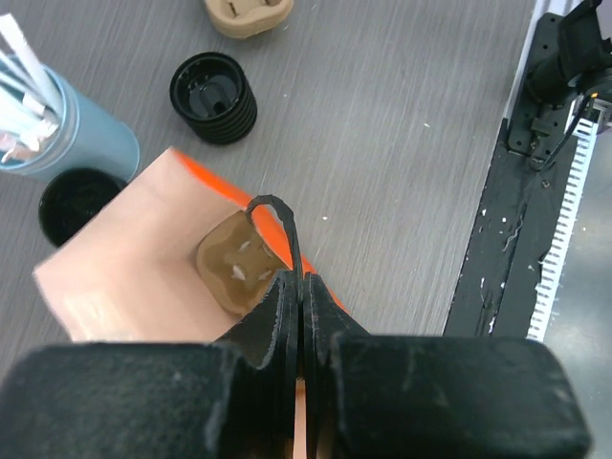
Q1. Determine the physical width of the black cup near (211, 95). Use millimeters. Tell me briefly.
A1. Just about 84 mm.

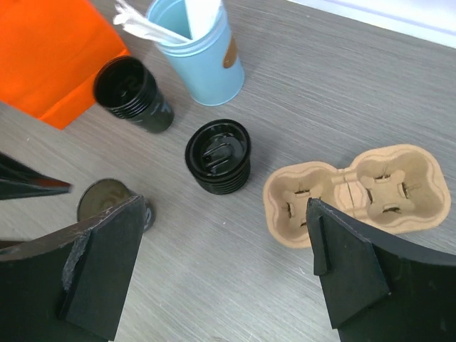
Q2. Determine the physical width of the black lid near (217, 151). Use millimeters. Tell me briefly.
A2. Just about 92 mm.

